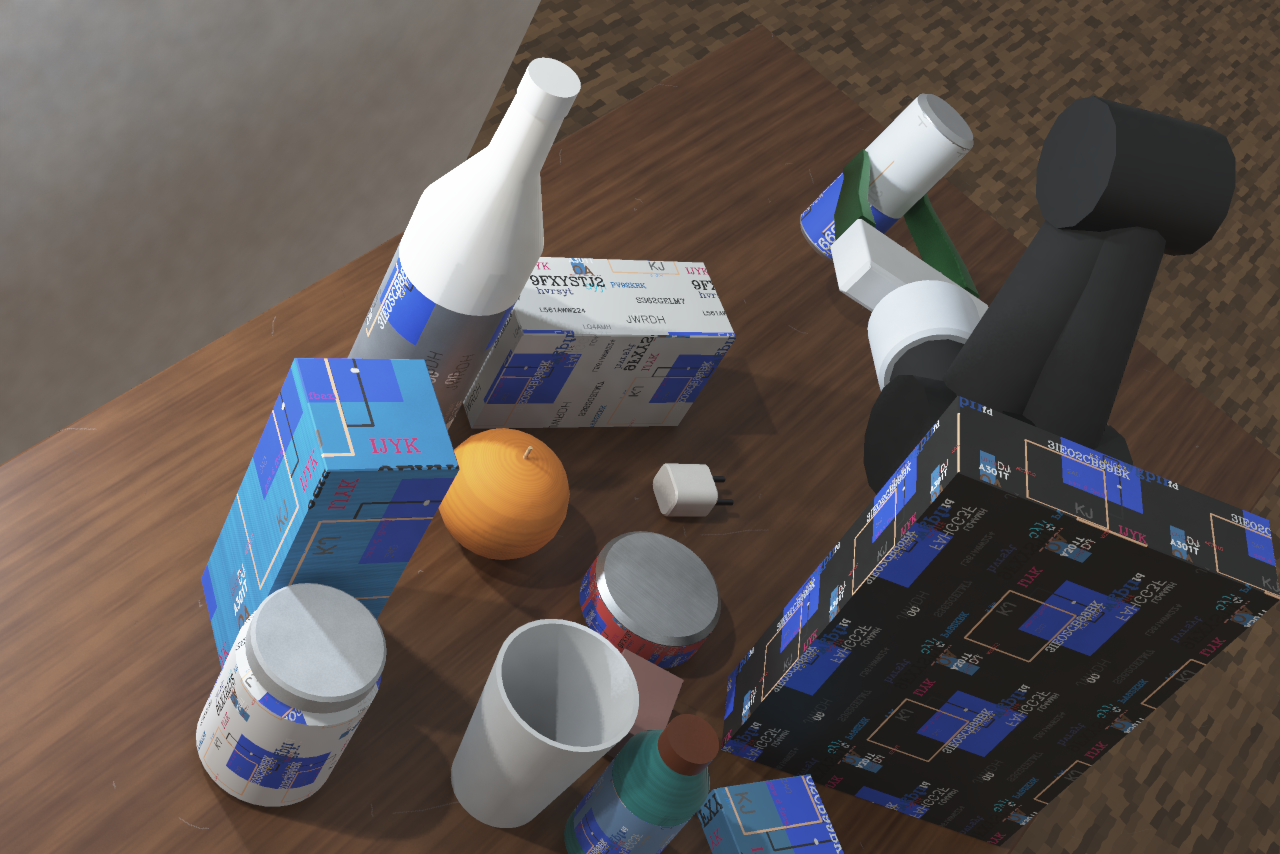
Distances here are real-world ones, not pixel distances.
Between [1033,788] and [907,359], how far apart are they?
10.74 inches

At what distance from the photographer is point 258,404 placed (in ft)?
3.95

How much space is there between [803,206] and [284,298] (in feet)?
1.86

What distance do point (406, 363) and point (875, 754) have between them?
0.39 metres

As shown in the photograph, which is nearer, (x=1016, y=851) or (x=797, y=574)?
(x=797, y=574)

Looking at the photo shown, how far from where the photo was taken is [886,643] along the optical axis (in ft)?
3.57

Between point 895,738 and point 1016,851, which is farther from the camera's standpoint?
point 1016,851

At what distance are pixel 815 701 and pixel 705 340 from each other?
0.857ft

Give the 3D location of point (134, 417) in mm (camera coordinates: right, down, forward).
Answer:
(-303, -6, 1160)

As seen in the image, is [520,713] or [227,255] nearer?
[520,713]

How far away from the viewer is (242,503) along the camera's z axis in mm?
1041

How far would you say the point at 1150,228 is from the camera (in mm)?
1101

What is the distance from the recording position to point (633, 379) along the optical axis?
4.185ft

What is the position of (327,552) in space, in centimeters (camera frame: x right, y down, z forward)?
(-16.0, 6.4, 99.1)

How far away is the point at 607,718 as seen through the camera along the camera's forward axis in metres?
1.06

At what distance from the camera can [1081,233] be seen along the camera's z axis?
3.632 ft

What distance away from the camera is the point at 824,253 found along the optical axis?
1406mm
